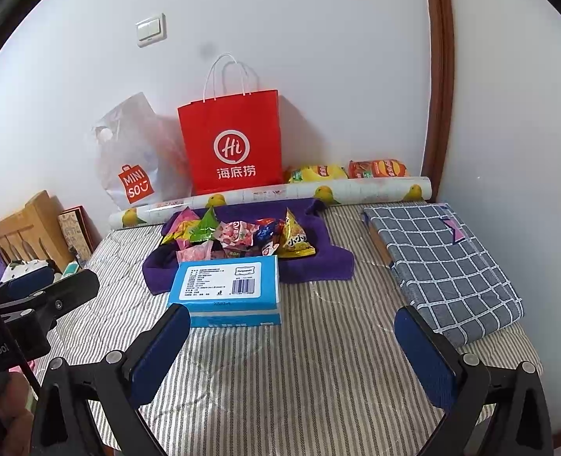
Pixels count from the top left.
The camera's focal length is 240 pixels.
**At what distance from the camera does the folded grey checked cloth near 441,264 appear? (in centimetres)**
35.4 centimetres

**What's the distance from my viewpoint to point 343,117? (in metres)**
0.612 metres

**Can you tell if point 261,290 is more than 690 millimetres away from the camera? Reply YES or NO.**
NO

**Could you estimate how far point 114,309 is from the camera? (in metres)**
0.356 metres

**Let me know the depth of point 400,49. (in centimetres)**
47.8 centimetres

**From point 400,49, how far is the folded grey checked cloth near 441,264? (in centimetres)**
58.6 centimetres

